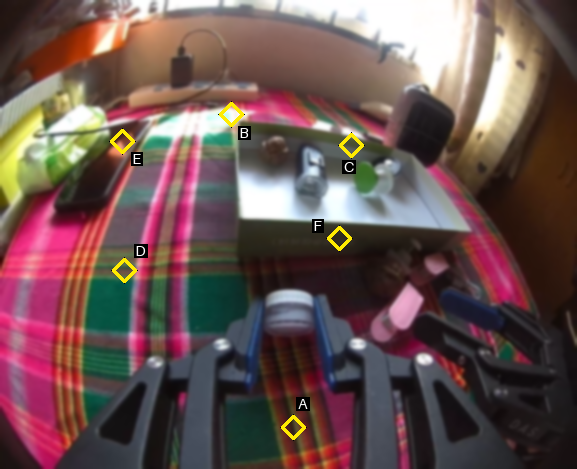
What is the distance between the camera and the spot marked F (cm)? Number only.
14.5
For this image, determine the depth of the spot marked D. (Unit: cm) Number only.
11.9
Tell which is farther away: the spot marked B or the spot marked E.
spot marked B
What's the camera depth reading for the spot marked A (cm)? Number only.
8.9
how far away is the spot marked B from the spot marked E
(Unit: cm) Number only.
16.7
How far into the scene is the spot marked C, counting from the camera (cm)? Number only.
24.5
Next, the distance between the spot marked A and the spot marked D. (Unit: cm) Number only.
14.1
